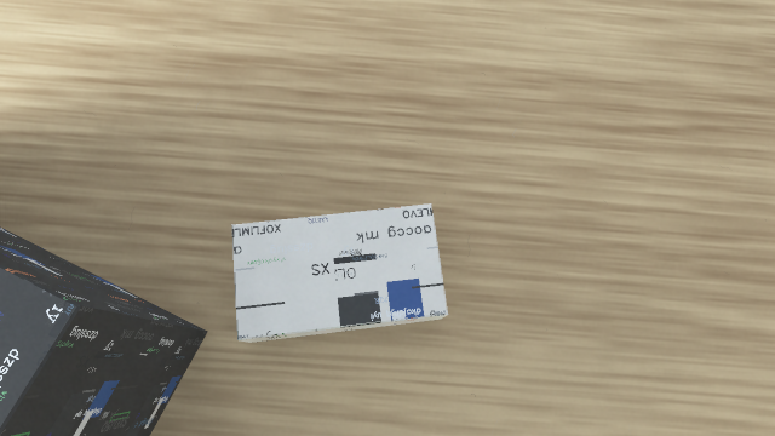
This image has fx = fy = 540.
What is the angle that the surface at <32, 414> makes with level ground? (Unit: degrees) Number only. 90
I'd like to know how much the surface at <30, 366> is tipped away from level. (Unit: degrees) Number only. 2
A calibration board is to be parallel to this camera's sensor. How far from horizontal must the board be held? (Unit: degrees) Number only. 15
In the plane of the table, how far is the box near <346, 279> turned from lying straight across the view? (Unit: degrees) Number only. 7
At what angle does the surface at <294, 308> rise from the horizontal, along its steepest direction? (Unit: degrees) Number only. 0
